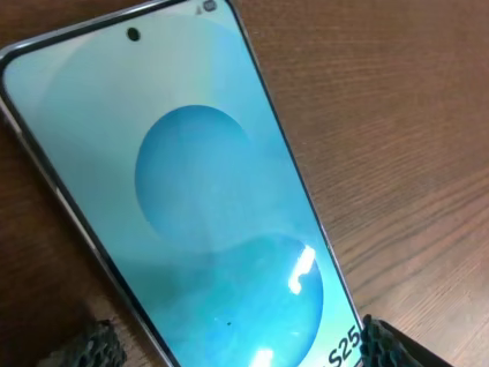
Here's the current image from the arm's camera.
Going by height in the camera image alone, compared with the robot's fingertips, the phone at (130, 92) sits higher.
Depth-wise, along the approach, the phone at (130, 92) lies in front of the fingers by 2.7cm.
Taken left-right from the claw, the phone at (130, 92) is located 2.7cm to the left.
